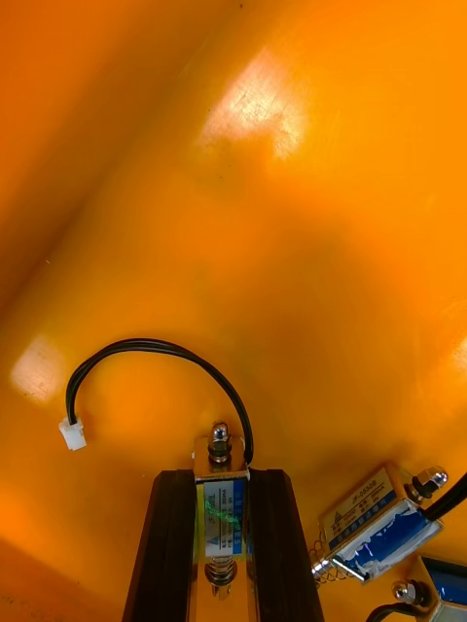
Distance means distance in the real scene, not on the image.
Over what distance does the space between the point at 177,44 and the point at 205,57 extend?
0.010 m

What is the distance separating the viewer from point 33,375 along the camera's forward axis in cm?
10.4

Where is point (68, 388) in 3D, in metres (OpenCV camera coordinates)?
(-0.042, 0.023, 0.103)

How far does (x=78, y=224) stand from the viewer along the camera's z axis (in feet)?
0.299

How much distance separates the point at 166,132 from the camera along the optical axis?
0.085 metres

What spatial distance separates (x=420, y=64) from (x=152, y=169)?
6.1 cm

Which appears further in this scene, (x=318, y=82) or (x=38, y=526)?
(x=38, y=526)

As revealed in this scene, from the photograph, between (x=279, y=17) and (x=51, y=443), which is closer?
(x=279, y=17)

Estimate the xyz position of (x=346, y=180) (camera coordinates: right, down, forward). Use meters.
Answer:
(0.028, -0.027, 0.086)

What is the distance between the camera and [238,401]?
0.337 ft

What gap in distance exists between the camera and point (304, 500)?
113 millimetres

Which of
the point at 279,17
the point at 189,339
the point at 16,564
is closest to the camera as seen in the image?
the point at 279,17

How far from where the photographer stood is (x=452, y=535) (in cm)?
11.4

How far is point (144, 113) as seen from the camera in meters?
0.081

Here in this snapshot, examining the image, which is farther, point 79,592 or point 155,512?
point 79,592

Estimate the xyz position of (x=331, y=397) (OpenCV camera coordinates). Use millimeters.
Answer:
(29, 26, 102)

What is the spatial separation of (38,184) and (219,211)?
0.039m

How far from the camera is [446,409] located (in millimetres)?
102

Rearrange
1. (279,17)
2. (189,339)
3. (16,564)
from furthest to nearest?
1. (16,564)
2. (189,339)
3. (279,17)

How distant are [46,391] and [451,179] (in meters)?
0.115

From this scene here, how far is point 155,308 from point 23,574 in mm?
98

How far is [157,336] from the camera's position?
0.099 m

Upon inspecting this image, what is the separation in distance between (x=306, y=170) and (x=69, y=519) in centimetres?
12.3
